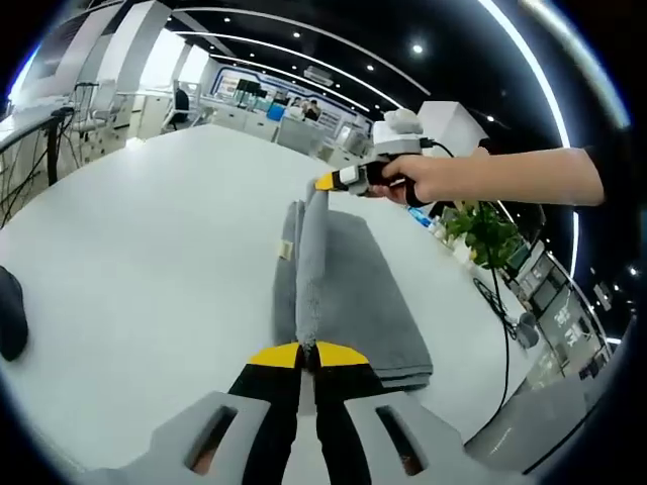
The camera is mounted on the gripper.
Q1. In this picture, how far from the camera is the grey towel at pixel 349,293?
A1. About 253 millimeters from the camera.

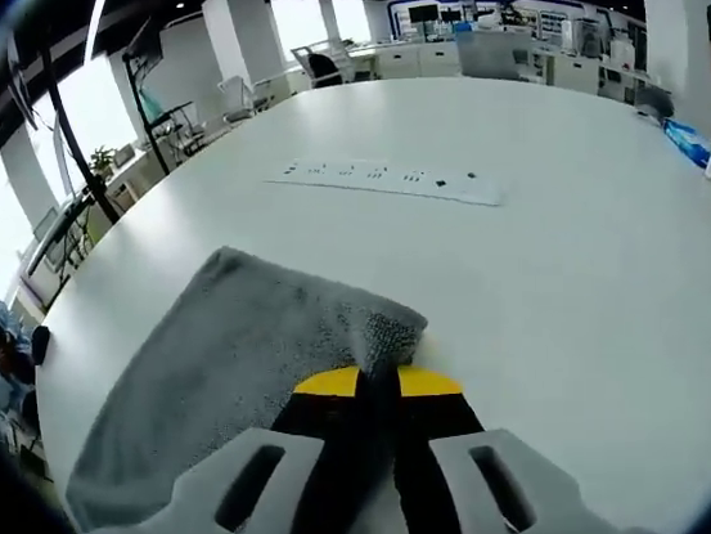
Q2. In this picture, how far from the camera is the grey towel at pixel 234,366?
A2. About 141 millimeters from the camera.

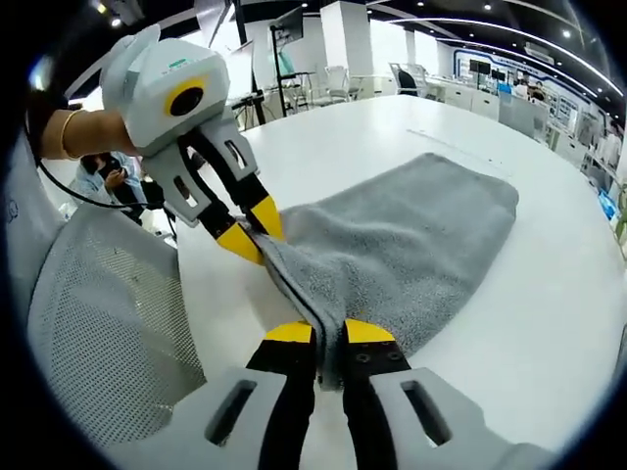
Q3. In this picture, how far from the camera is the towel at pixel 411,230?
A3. About 201 millimeters from the camera.

